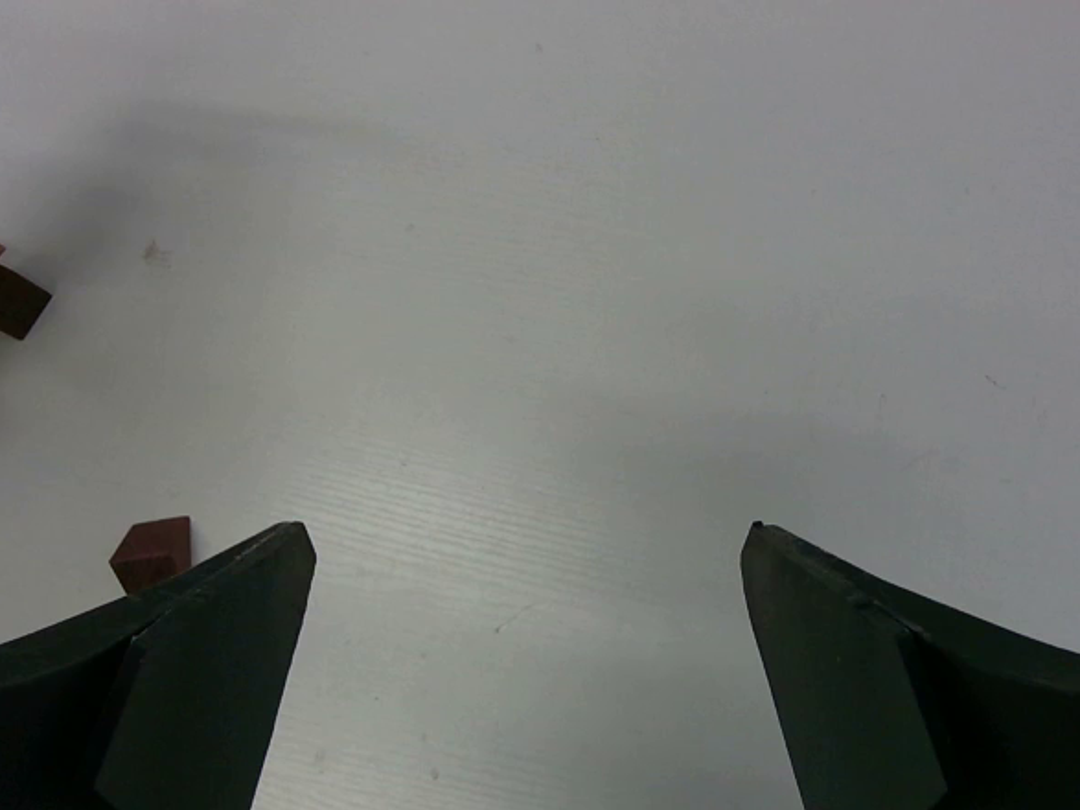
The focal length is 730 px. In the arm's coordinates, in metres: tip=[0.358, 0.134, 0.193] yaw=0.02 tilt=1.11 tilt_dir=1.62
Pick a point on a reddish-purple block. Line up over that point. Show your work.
Reddish-purple block: at (153, 553)
Spot straight below the gripper: (547, 590)
Offset right in the picture ≈ -0.180 m
Offset up in the picture ≈ 0.016 m
Picture right, in the arm's axes = (cos(yaw), sin(yaw)) = (cos(0.02), sin(0.02)) = (1.000, 0.020)
Picture up, in the arm's axes = (-sin(yaw), cos(yaw)) = (-0.020, 1.000)
Move = offset right × picture right + offset up × picture up = -0.180 × (1.000, 0.020) + 0.016 × (-0.020, 1.000) = (-0.180, 0.012) m
New position = tip + move = (0.358, 0.134) + (-0.180, 0.012) = (0.178, 0.146) m
Distance to move = √((-0.180)² + 0.012²) = 0.180 m
Lined up before the move (within 0.02 m)? 0.180 ≥ 0.02, so no
